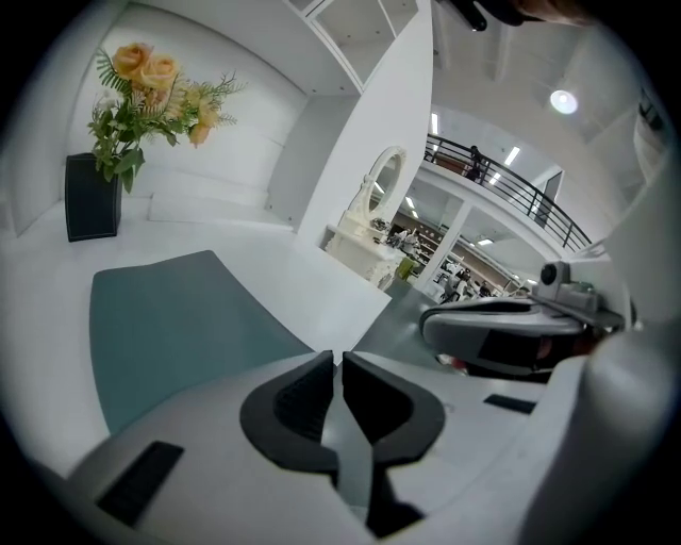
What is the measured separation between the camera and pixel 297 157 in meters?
0.493

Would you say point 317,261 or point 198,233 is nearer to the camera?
point 198,233

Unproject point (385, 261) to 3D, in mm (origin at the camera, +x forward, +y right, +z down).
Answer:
(1012, 294, -79)

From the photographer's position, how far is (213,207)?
36.8 centimetres

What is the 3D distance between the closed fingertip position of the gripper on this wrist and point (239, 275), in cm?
20.5

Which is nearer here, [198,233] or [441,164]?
[198,233]

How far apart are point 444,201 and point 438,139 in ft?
5.641

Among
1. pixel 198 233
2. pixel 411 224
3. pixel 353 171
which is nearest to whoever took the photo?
pixel 198 233

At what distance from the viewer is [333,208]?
1.023m

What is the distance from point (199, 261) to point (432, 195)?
199.84 inches

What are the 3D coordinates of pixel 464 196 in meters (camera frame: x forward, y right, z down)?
(2.960, 2.866, -1.784)

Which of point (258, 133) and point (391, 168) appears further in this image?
point (391, 168)

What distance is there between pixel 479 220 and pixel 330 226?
4.309 meters

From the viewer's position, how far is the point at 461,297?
229.0 centimetres

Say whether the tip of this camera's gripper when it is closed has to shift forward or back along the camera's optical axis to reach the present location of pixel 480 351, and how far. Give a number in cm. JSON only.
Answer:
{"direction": "back", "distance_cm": 4.0}

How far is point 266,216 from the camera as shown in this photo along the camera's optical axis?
504mm

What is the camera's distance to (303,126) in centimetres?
46.3

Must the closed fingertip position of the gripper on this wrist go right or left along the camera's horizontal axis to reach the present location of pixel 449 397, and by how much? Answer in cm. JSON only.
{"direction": "right", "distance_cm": 3.0}

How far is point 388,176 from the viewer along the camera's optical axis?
4.625 ft

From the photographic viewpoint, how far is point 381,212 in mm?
1570

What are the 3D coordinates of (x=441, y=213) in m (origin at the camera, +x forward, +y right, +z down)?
(4.085, 2.940, -1.757)

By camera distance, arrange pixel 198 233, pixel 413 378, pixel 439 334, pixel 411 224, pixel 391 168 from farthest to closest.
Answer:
pixel 411 224 > pixel 391 168 > pixel 198 233 > pixel 439 334 > pixel 413 378

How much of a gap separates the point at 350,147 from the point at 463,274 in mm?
3083

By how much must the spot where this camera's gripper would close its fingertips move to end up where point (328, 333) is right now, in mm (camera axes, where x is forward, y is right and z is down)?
(102, -24, 29)

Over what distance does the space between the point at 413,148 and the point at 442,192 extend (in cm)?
272.9

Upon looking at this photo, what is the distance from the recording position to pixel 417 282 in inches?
147.20

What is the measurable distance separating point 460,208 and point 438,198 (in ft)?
2.306
